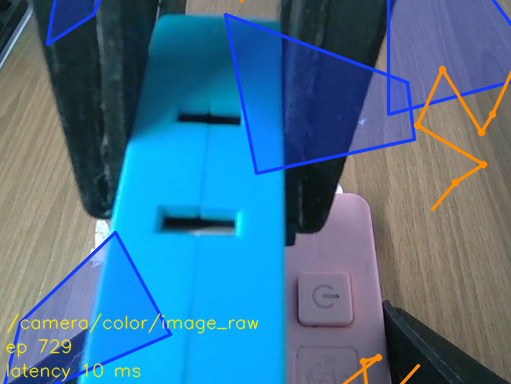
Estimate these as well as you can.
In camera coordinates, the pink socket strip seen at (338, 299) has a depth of 8.2 cm.
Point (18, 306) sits 21.4 cm from the camera.
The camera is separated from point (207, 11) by 33.9 cm.
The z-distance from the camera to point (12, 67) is 36.8 cm.
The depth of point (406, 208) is 19.3 cm.
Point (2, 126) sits 31.6 cm from the camera.
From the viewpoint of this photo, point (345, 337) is 7.8 cm away.
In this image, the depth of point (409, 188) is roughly 20.0 cm.
